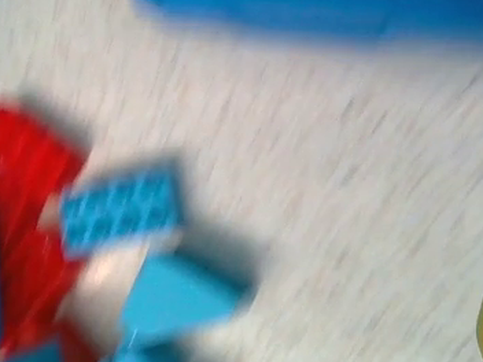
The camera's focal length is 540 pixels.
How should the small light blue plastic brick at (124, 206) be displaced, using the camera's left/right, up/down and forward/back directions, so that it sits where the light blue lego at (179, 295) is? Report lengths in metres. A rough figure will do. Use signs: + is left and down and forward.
-0.03, +0.03, -0.03
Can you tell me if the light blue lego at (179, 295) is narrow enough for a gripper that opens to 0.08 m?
Yes.
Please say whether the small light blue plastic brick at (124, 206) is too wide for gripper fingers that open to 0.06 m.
No.
